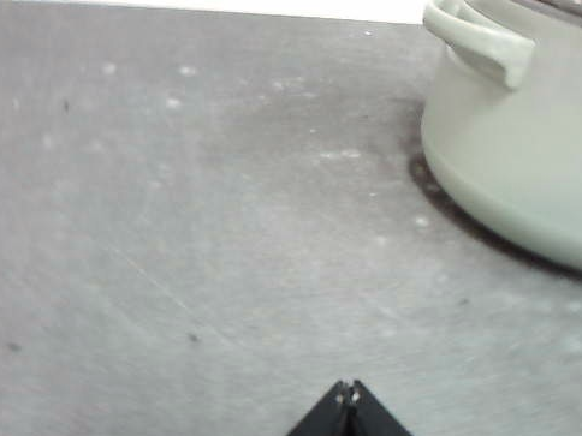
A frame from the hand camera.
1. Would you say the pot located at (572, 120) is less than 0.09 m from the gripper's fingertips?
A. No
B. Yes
A
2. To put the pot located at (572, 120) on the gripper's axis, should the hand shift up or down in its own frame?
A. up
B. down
A
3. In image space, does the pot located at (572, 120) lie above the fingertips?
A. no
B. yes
B
